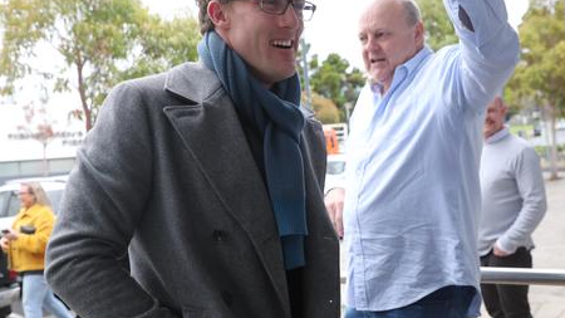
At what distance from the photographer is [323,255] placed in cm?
144

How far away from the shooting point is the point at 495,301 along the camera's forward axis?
3498 millimetres

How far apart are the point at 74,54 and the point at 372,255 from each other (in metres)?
8.20

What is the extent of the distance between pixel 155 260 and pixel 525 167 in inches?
103

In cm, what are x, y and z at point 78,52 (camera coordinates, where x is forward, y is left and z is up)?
(915, 307, 161)

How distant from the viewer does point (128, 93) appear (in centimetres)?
125

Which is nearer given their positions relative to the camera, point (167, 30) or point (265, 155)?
point (265, 155)

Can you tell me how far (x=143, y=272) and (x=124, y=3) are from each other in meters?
8.85

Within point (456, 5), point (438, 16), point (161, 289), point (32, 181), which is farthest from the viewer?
point (438, 16)

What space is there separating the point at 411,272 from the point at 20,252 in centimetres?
505

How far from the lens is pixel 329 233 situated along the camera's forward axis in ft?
4.83

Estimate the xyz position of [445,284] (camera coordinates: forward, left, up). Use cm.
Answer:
(178, -48, -37)

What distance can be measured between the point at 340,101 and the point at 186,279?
20716mm

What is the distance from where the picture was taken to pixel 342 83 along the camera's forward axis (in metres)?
23.0

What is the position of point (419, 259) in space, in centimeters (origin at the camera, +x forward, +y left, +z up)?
(182, -41, -30)

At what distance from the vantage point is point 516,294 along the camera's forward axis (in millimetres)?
3199

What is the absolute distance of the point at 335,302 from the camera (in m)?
1.43

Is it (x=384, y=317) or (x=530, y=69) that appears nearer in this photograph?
(x=384, y=317)

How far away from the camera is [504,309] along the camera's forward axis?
3238 mm

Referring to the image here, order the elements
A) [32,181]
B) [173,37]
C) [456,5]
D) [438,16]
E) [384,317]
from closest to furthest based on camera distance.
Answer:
[456,5] < [384,317] < [32,181] < [173,37] < [438,16]

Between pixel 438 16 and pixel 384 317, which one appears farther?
pixel 438 16

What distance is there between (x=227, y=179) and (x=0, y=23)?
30.2 ft

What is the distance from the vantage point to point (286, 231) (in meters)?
1.31
